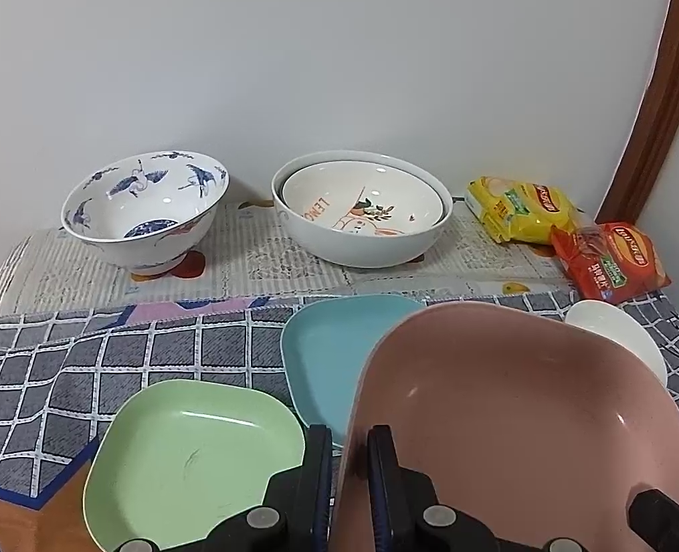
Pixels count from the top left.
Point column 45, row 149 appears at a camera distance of 40.1 centimetres.
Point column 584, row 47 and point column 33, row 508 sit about 81.3 centimetres from each other.
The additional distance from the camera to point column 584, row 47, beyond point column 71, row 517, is 27.0 centimetres.
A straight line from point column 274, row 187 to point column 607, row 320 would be 37.1 centimetres long.
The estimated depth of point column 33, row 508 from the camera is 19.0 centimetres.
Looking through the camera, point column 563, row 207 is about 52.8 centimetres away.
